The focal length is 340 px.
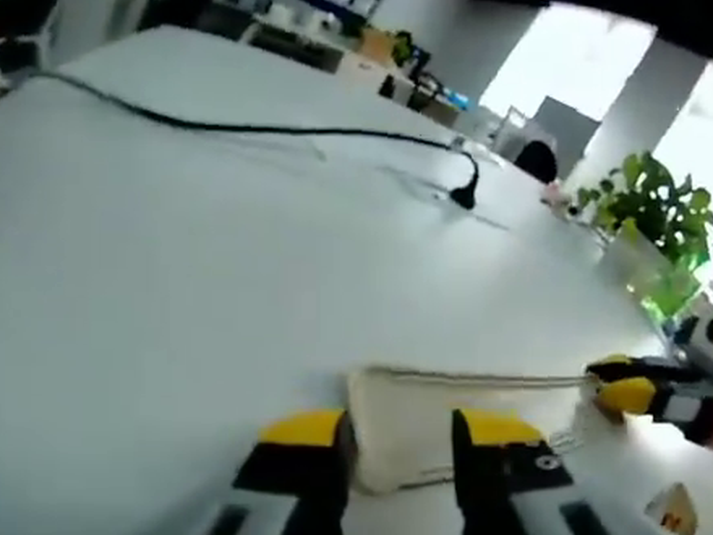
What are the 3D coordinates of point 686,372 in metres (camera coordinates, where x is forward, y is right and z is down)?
(0.187, 0.296, 0.101)

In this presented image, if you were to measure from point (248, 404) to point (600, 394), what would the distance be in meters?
0.25

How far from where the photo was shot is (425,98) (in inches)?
110.06

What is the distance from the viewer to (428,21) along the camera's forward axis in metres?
4.01

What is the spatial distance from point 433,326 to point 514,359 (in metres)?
0.07

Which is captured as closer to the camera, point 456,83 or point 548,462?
point 548,462

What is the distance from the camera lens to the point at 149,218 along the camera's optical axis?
0.502 ft

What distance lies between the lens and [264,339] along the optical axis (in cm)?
13.7

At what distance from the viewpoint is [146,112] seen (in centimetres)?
22.0

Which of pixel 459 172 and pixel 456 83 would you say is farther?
pixel 456 83

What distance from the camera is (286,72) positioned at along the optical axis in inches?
22.01

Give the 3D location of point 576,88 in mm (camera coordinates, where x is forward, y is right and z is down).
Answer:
(2451, 2082, -1775)

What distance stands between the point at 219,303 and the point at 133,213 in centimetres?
7.3

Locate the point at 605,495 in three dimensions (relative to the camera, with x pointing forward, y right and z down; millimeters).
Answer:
(131, 148, 146)

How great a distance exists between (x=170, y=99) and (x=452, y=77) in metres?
4.86

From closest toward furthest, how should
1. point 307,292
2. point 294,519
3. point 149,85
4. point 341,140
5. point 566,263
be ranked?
point 294,519 → point 307,292 → point 149,85 → point 341,140 → point 566,263

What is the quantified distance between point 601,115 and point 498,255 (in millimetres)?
3054

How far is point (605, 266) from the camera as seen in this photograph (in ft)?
2.18

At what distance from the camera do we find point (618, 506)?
125mm

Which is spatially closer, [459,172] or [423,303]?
[423,303]

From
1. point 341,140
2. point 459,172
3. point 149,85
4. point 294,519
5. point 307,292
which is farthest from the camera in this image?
point 459,172

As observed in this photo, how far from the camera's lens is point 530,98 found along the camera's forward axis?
2.95 m

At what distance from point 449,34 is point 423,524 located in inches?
223.56
